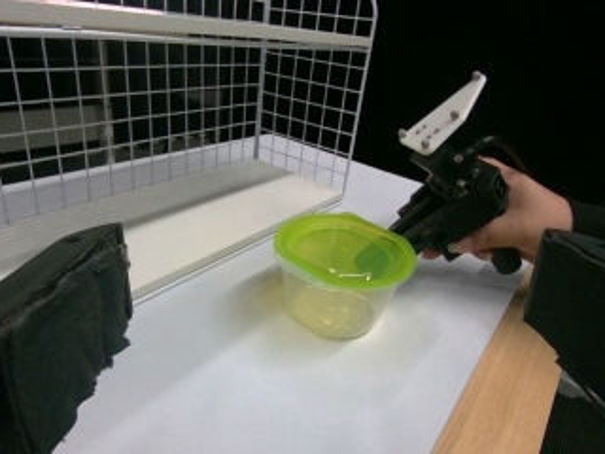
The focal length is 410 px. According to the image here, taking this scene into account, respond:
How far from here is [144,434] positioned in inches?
8.60

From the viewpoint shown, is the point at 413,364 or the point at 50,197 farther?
the point at 50,197

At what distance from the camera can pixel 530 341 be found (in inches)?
14.19

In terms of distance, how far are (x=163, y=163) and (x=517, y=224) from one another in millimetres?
456

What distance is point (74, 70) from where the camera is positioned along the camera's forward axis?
482 millimetres

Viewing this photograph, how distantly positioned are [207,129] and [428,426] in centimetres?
56.0

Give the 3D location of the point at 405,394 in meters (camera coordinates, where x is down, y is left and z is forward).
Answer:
(0.110, -0.067, 0.270)

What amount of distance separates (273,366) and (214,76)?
516mm

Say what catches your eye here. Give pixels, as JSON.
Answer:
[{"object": "container", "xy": [345, 275]}]

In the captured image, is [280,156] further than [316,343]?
Yes

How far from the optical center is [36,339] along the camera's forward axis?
0.193ft

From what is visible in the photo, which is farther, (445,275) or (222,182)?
(222,182)

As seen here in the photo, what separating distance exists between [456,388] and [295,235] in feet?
0.520

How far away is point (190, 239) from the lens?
1.255ft

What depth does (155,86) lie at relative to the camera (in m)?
0.583

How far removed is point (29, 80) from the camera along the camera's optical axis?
0.450m

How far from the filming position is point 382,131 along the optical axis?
0.892 meters

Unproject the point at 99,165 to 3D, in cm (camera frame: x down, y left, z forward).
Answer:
(-8.6, 28.4, 56.3)
